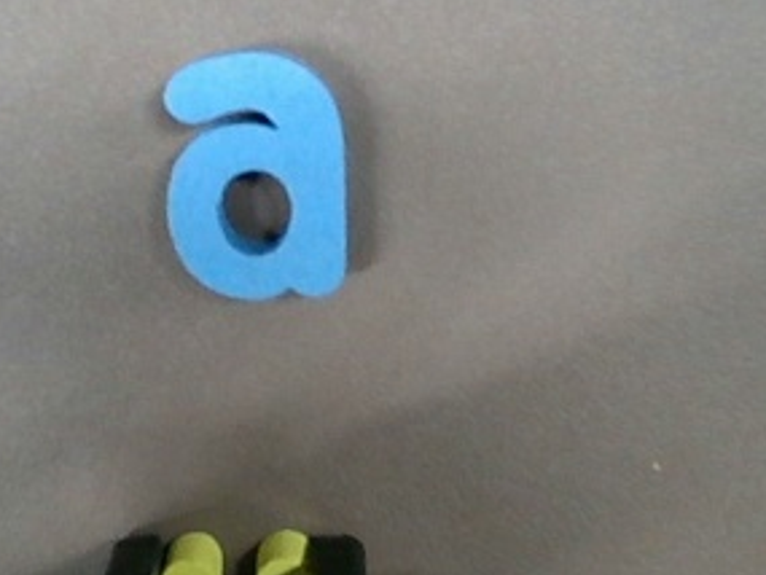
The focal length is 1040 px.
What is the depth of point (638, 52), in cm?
14.1
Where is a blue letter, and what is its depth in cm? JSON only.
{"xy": [267, 108], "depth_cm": 13.6}
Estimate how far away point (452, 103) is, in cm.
14.2
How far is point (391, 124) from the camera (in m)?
0.143
